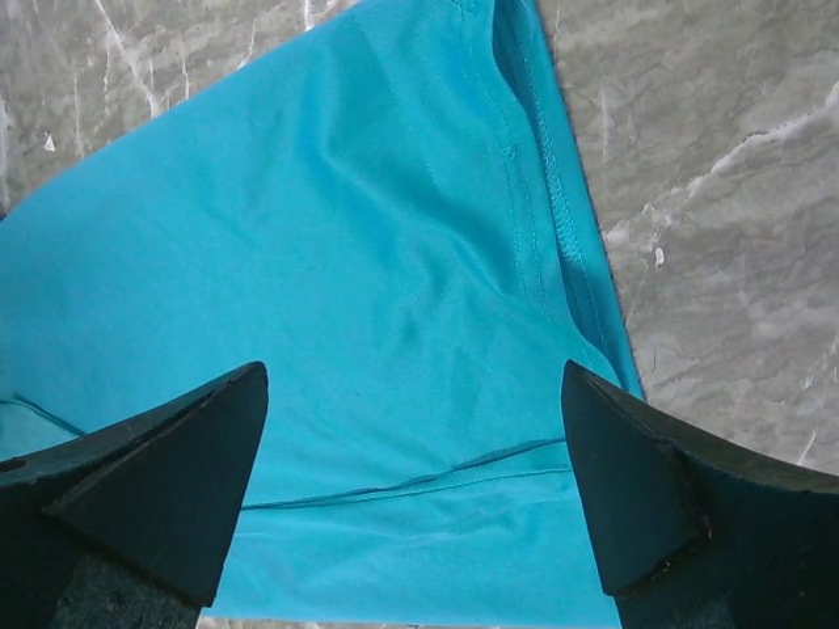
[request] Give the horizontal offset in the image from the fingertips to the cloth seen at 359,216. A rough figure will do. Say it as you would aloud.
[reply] Three centimetres left.
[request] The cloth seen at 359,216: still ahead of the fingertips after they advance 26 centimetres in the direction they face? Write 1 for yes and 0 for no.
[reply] 0
